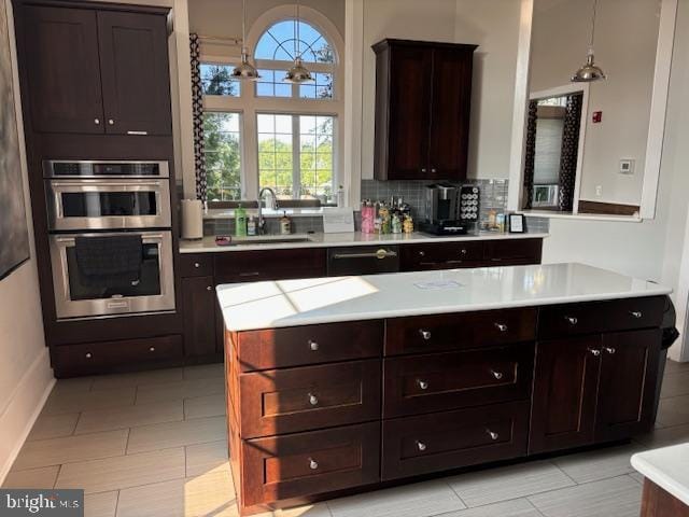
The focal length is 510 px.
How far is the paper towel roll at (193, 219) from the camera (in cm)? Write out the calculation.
Edges: (192, 198), (192, 239)
Actual size ≈ 30.5 cm
Apparent size = 239 − 198 = 41 px
Distance from the camera = focal length × actual size / apparent size = 510 × 30.5 / 41 = 379.4 cm
